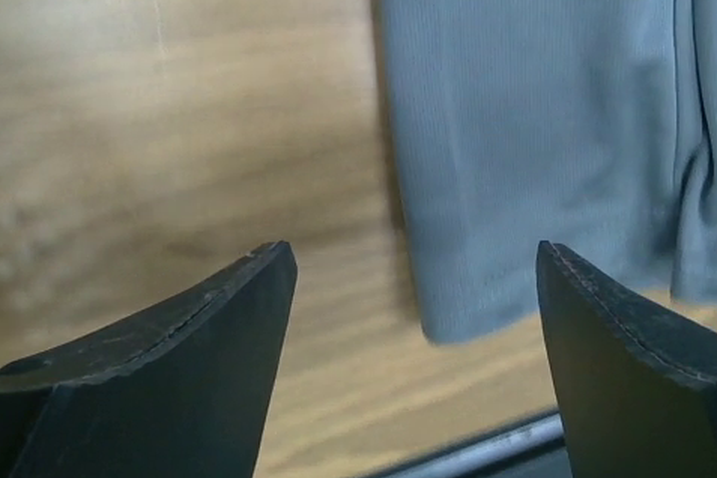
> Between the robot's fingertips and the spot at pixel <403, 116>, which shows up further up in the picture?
The spot at pixel <403, 116>.
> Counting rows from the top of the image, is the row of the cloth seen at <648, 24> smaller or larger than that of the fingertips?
Smaller.
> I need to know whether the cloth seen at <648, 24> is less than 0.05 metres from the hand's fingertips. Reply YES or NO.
NO.
